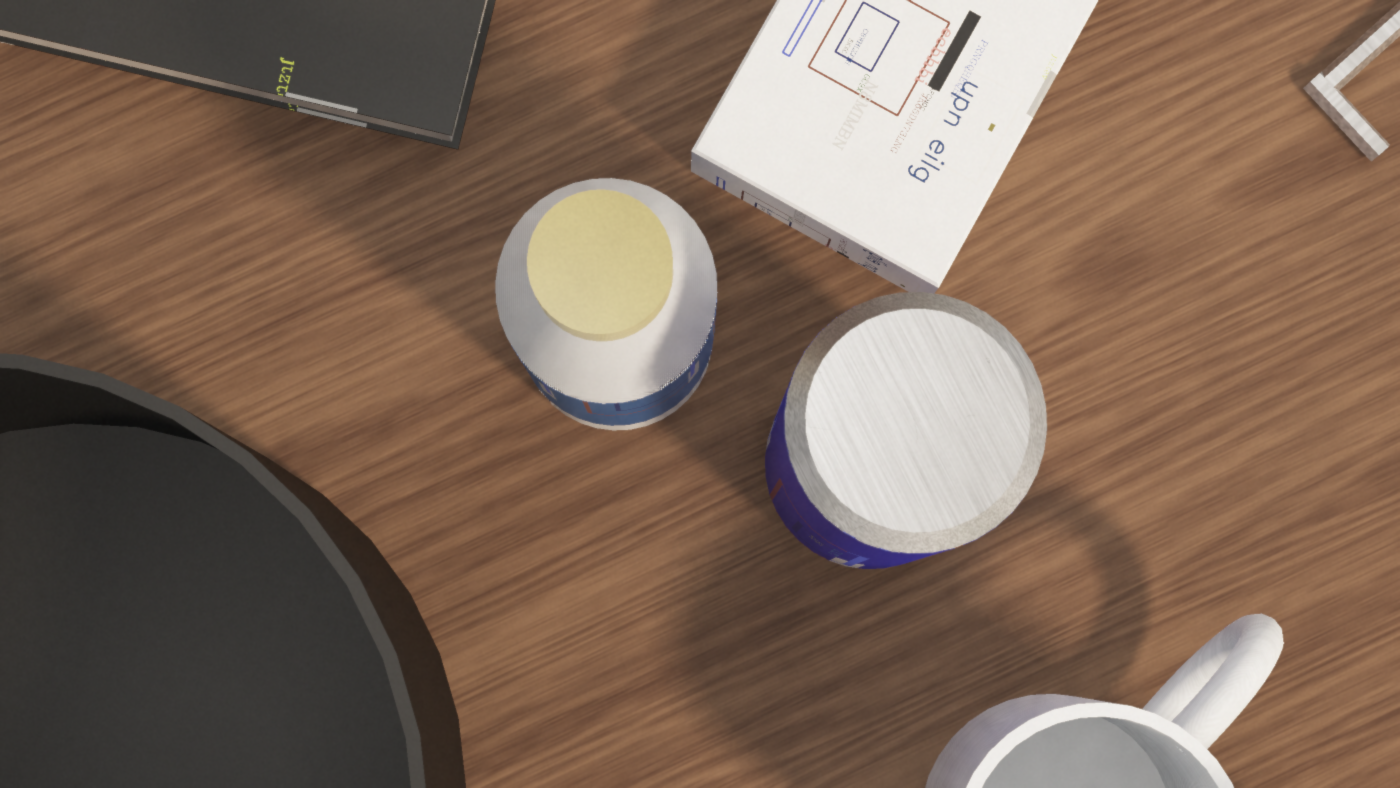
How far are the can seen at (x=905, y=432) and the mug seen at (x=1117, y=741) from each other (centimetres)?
That's roughly 16.0 cm.

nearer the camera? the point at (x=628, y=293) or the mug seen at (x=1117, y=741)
the point at (x=628, y=293)

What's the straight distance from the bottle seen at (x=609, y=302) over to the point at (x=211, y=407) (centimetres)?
Around 16.4 cm, point to point.

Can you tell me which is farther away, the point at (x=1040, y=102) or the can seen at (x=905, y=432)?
Probably the point at (x=1040, y=102).

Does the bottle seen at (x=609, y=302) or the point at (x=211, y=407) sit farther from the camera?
The point at (x=211, y=407) is further.

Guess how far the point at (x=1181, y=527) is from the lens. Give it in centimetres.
Maybe 61.8 cm.

